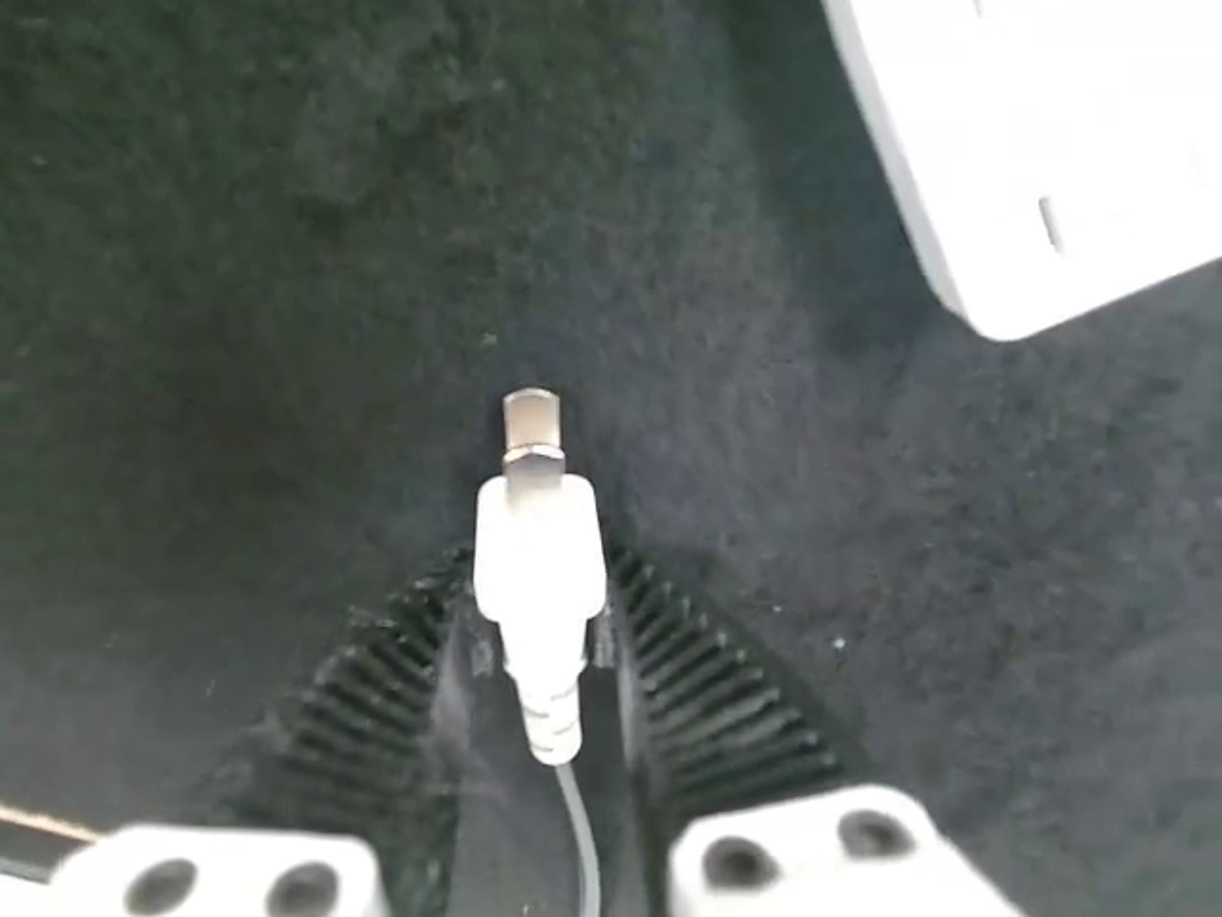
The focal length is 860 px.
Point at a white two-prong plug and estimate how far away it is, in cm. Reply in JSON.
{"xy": [539, 545], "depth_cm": 10.6}
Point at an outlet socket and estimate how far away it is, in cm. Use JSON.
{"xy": [1032, 155], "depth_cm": 7.7}
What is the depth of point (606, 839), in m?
0.148
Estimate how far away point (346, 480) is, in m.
0.116
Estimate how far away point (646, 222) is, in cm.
9.9
